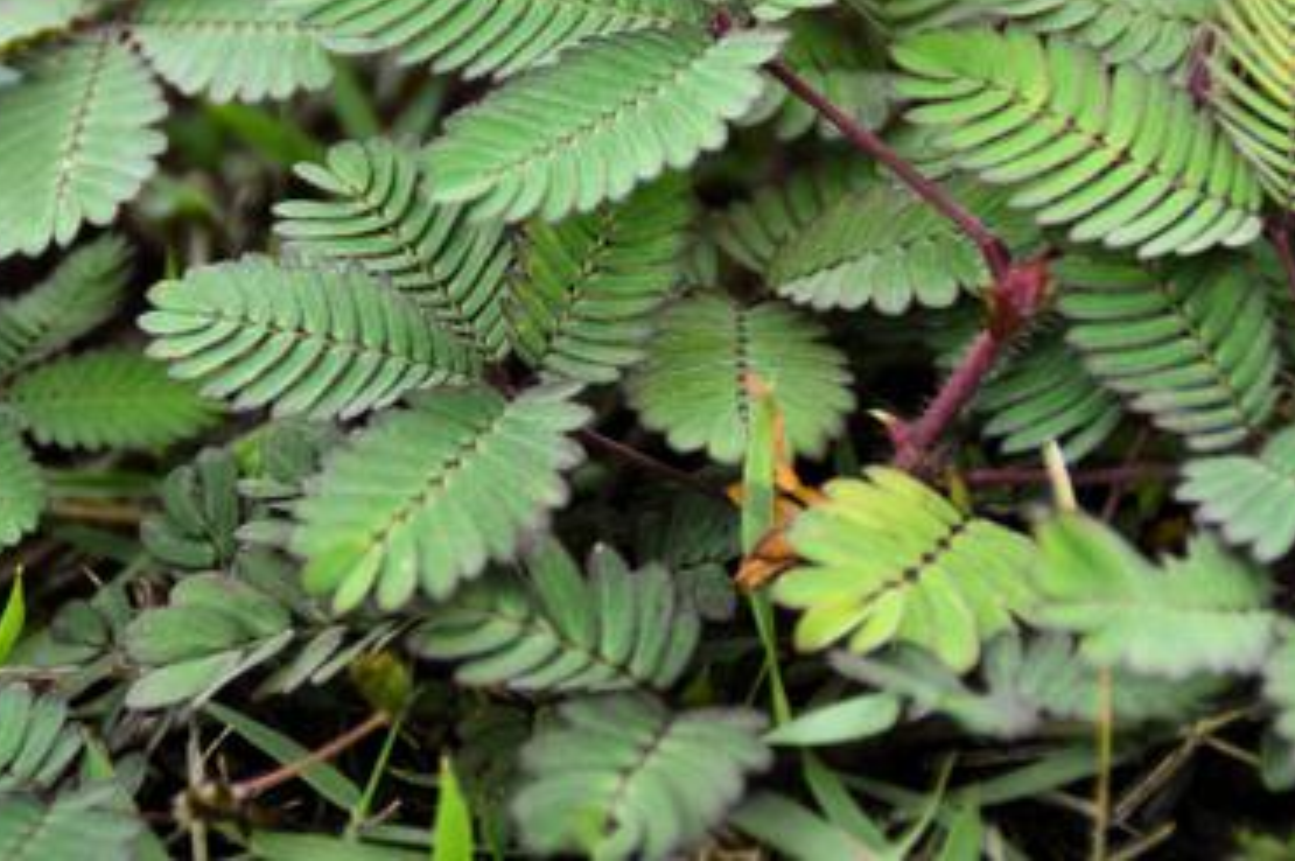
> Let me know the depth of the small twig at column 901, row 169.
~0.277 meters
